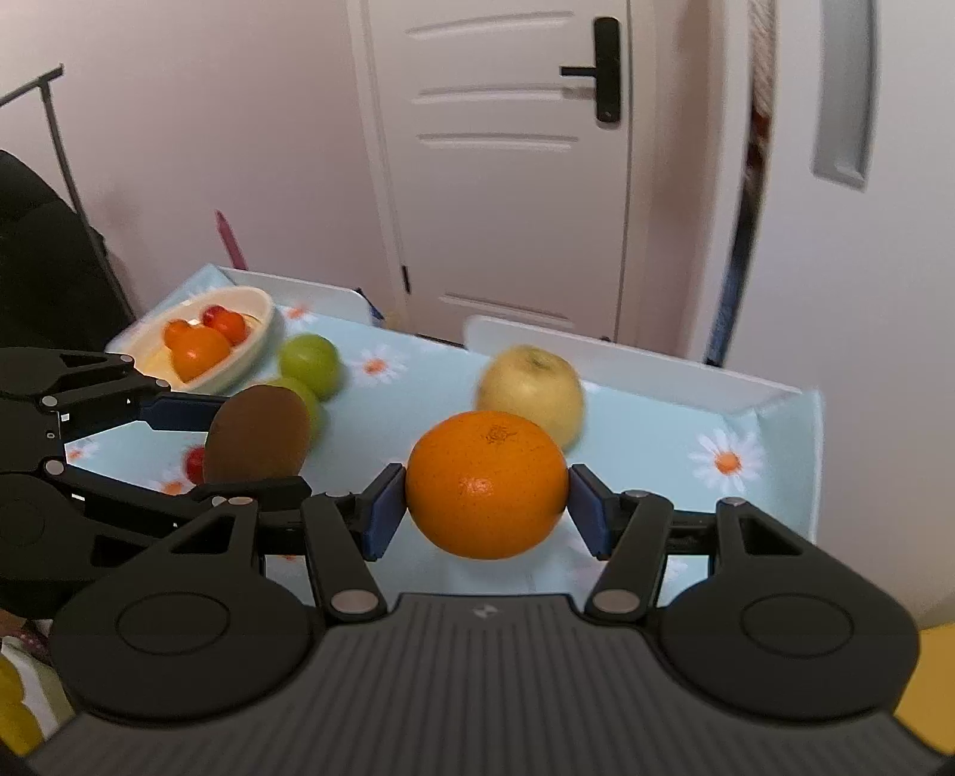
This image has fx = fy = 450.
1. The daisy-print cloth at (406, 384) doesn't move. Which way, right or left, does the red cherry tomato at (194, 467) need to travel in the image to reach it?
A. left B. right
B
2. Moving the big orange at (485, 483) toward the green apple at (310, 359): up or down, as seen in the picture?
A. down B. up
B
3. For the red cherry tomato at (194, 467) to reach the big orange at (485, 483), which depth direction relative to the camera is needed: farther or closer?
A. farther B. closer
B
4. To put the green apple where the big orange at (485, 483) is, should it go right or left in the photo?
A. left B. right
B
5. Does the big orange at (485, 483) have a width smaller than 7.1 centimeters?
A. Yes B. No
A
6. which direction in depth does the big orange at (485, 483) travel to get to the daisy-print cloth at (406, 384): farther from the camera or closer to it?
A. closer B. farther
B
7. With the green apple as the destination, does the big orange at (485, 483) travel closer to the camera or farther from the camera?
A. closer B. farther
B
